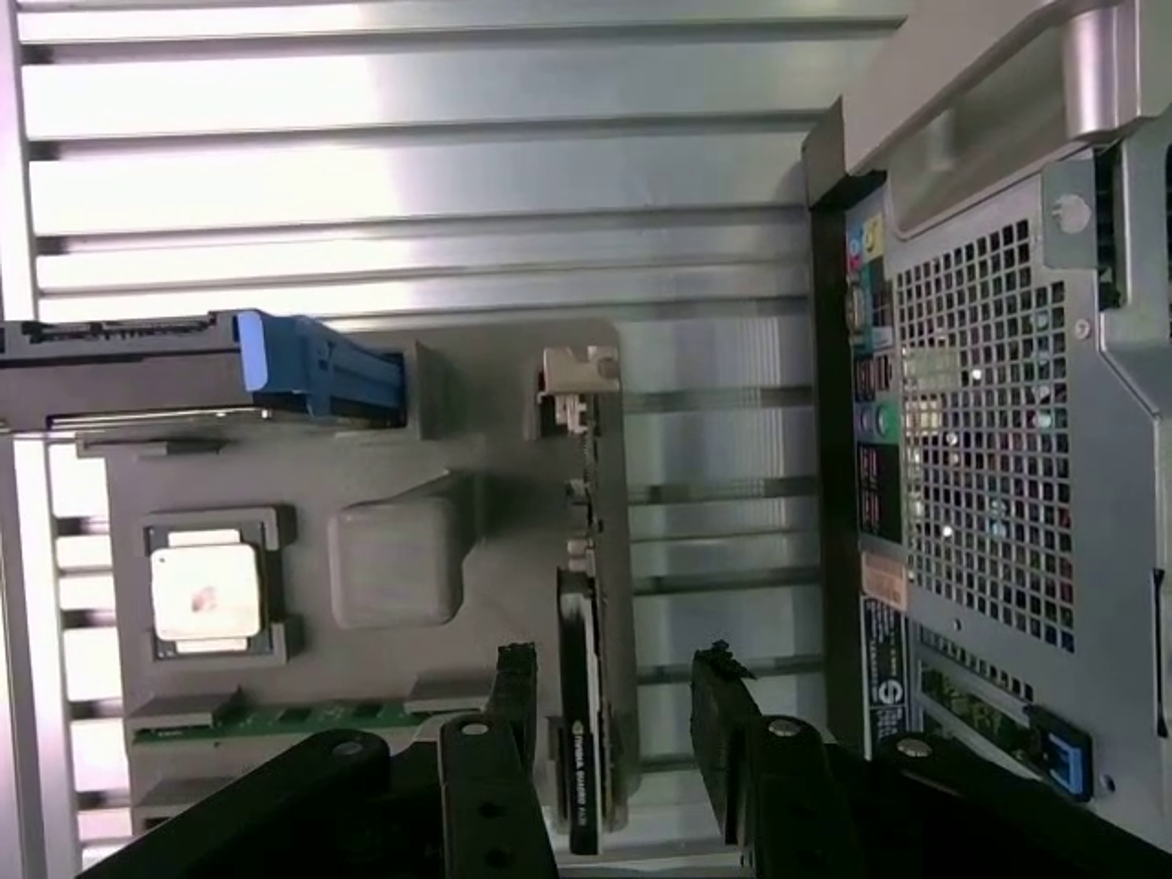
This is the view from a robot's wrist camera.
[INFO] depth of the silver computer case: 7.2 inches
